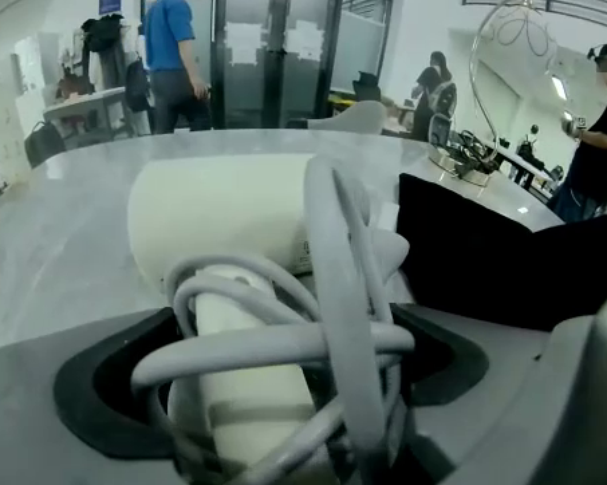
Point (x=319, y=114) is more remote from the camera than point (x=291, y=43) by 0.9 m.
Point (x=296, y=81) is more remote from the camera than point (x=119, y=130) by 1.1 m.
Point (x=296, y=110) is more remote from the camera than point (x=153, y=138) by 2.4 m.
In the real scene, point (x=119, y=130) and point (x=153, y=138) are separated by 1.8 m, point to point.
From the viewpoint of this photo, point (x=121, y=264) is 0.1 m away.
